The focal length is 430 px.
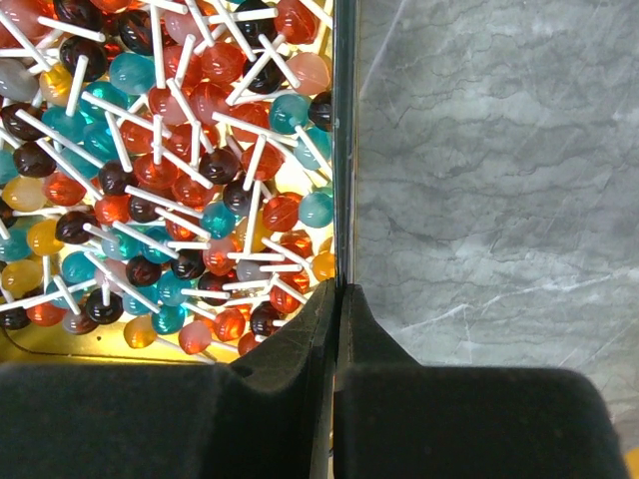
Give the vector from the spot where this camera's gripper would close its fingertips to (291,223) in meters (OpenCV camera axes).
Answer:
(-0.018, -0.024, 0.021)

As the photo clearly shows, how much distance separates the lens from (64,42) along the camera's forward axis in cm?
15.5

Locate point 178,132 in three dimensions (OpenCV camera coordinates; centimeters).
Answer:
(-5.1, -3.9, 16.3)

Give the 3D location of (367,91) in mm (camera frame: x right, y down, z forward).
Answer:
(18, -54, 157)

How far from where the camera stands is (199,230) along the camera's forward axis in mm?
172

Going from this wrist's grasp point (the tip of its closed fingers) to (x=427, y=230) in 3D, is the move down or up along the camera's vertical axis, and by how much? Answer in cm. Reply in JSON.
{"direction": "up", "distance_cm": 2.2}

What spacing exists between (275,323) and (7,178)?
12.1cm

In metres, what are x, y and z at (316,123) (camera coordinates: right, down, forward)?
(-0.001, -0.041, 0.153)

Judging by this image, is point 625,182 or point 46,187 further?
point 46,187

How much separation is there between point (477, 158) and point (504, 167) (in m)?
0.011

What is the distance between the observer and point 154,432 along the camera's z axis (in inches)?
1.24

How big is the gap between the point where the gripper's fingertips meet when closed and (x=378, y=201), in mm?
45

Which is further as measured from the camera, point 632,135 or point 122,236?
point 122,236

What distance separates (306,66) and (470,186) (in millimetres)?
76

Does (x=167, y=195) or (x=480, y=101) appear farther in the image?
(x=167, y=195)

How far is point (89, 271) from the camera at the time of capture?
19.4 cm

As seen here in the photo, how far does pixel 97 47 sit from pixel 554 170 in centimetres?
17.1

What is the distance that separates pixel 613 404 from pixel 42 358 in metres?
0.281

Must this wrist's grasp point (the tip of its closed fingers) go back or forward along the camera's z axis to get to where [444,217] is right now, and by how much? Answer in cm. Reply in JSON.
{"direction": "forward", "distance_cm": 2.3}

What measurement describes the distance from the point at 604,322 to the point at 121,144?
0.212 m

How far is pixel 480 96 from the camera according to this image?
15.1 centimetres

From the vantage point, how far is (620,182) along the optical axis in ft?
0.509

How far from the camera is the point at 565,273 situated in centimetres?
17.3

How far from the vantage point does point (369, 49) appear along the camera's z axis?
0.152 m

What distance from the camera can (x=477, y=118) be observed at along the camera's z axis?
155 mm
